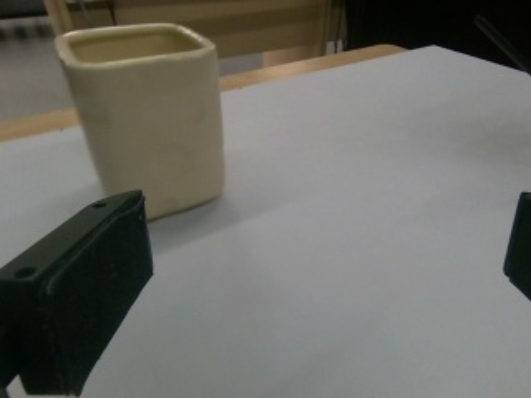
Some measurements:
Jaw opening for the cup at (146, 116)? 78 millimeters
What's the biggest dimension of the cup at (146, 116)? 131 millimeters
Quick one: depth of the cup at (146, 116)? 200 millimeters
